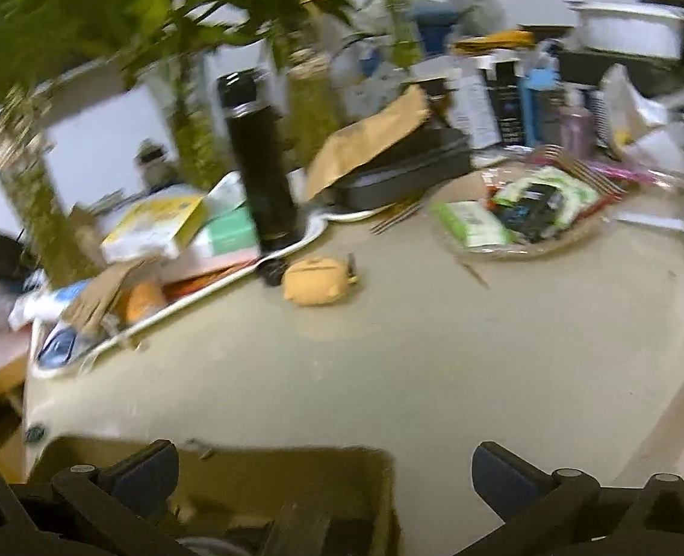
* **closer to viewer the spot at pixel (597, 291) vs the open cardboard box seen at (382, 478):** the open cardboard box seen at (382, 478)
* **lens-to-spot at pixel (632, 366) distance:** 30.4 cm
* **the beige table seen at (394, 376) distance from viewpoint:** 35.6 cm
* **measured depth of the spot at pixel (94, 478):** 8.2 cm
* **the spot at pixel (550, 514) depth from viewpoint:** 6.7 cm
* **foreground pick, the spot at pixel (294, 393) vs the spot at pixel (382, 509):** the spot at pixel (382, 509)
* **range the spot at pixel (632, 366) to the beige table seen at (394, 376):** 20.0 cm
